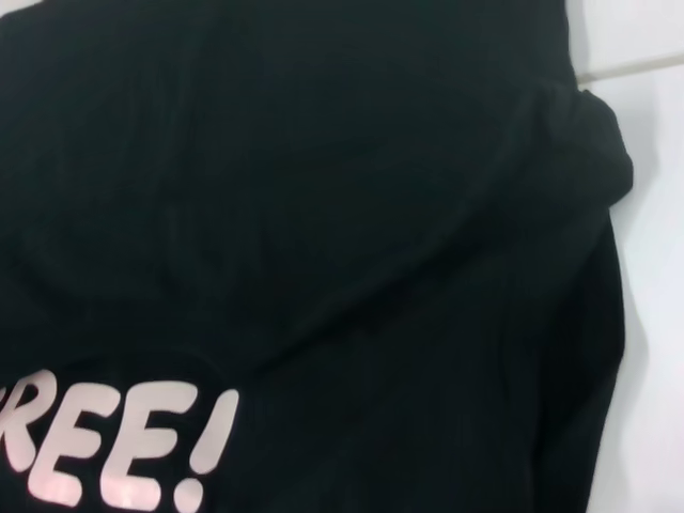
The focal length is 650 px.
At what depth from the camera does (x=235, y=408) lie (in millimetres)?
274

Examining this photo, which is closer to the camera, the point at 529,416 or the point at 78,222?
the point at 529,416

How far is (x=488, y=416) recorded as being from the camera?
232 millimetres

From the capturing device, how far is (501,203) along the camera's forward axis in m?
0.264

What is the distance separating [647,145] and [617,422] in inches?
4.47

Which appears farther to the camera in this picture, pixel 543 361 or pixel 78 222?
pixel 78 222

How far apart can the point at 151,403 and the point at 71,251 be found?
0.117m

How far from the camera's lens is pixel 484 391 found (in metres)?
0.236

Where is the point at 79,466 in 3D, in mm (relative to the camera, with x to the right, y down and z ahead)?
(-120, 93, 292)

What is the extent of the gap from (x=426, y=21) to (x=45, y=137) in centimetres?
25.6

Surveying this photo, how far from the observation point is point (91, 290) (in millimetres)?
340

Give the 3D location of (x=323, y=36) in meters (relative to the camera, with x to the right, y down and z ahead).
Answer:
(-0.014, -0.123, 0.361)

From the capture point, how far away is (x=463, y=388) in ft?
0.785

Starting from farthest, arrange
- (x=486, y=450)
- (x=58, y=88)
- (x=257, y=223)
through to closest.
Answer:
1. (x=58, y=88)
2. (x=257, y=223)
3. (x=486, y=450)

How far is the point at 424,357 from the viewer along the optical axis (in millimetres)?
250

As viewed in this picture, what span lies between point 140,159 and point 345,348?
0.614ft

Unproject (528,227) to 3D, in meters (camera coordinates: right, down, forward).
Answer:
(0.071, -0.012, 0.256)

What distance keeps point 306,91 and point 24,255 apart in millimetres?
188

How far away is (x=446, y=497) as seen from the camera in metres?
0.225

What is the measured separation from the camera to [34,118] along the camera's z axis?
1.438 feet

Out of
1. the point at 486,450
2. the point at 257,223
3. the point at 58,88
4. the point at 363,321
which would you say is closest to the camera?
the point at 486,450

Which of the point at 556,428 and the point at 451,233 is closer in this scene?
the point at 556,428

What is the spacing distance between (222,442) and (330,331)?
6.4 cm
